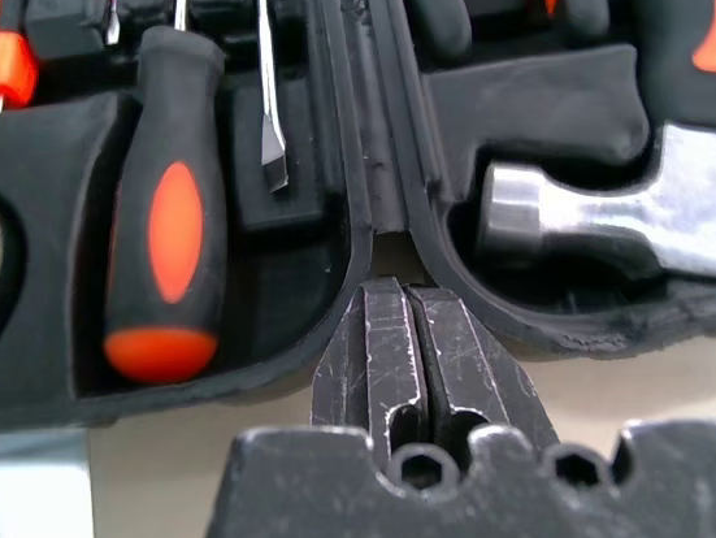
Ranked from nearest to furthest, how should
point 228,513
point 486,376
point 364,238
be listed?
1. point 228,513
2. point 486,376
3. point 364,238

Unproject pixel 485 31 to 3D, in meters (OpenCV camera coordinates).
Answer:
(0.036, -0.066, 0.145)

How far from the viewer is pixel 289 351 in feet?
0.327

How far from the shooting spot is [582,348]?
106mm

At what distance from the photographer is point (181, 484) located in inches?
4.61

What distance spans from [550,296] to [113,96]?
114 mm

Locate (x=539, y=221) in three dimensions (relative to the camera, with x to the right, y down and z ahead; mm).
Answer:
(39, -10, 111)

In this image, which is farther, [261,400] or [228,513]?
[261,400]

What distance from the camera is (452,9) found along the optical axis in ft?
0.435

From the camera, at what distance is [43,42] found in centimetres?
14.1

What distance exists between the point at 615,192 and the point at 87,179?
11.7cm

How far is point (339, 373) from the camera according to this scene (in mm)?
72

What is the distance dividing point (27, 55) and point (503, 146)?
0.128 meters

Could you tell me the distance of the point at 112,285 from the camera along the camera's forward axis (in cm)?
10.7

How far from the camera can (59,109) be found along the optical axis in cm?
12.6

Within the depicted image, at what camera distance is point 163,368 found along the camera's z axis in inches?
4.13

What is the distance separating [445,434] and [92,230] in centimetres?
9.0

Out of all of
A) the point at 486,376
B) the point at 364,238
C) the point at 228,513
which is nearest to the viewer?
the point at 228,513

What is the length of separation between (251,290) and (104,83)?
0.259ft

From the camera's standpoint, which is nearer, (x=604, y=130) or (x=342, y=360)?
(x=342, y=360)

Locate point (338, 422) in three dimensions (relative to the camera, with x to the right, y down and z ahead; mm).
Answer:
(-2, 19, 64)

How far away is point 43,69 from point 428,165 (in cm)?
11.2

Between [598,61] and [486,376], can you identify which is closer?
[486,376]
